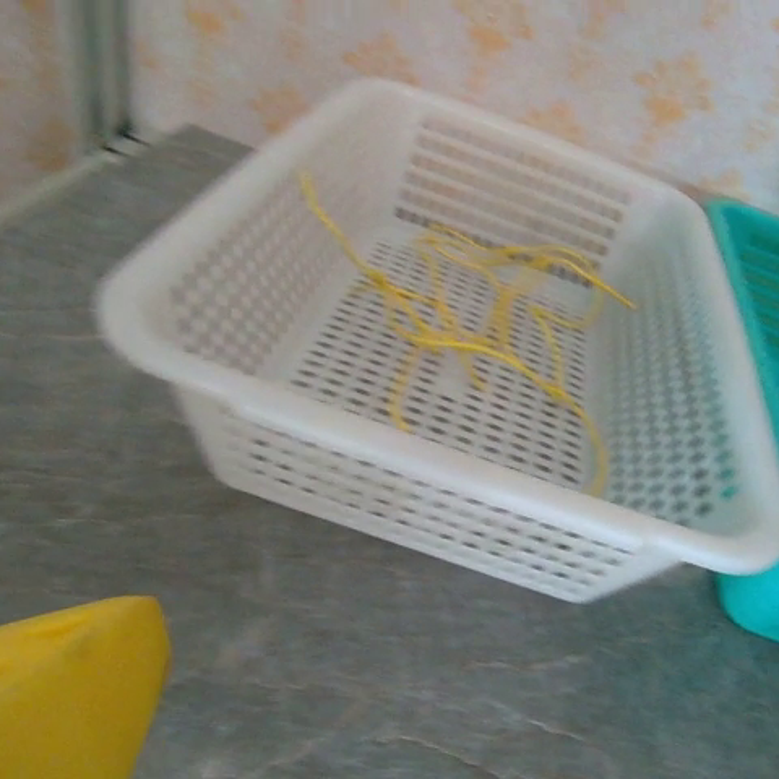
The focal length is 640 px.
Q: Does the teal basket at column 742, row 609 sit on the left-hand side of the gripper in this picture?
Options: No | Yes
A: No
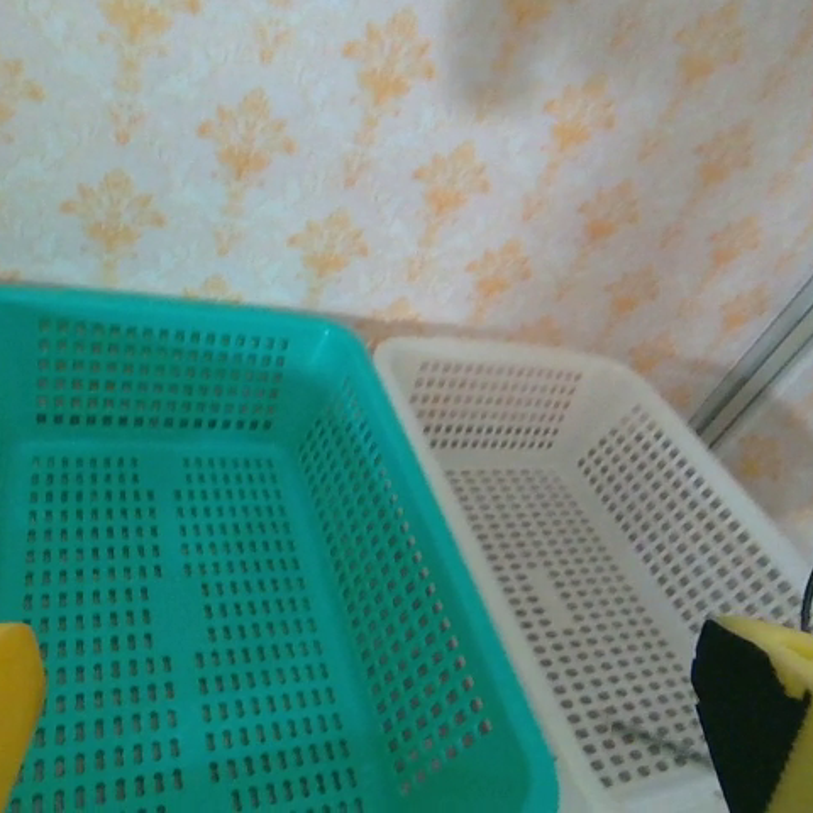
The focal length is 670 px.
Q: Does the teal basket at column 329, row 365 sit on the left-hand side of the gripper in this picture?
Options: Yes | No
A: Yes
